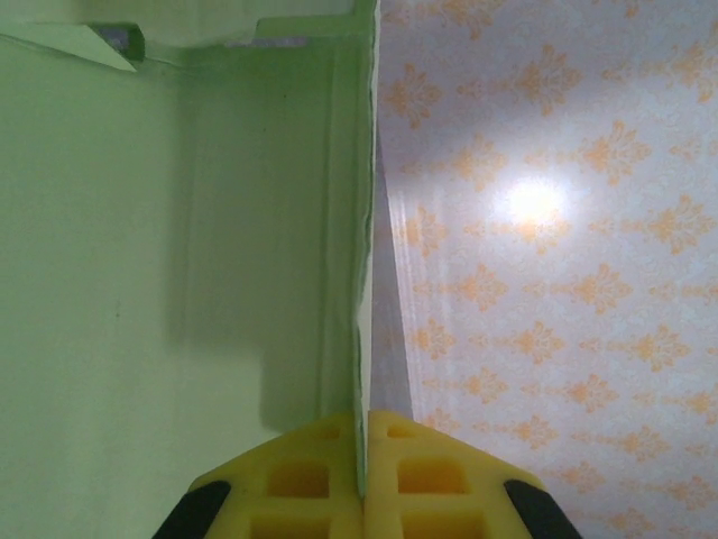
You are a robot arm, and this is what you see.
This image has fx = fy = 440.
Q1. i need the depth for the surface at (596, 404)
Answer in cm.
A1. 52.7 centimetres

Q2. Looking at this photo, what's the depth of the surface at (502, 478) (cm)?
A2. 6.4 centimetres

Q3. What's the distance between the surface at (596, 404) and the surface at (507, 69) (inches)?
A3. 15.7 inches

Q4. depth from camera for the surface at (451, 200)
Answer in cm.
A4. 46.5 centimetres

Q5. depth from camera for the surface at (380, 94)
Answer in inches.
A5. 17.2 inches

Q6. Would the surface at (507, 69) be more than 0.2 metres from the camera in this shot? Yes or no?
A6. Yes

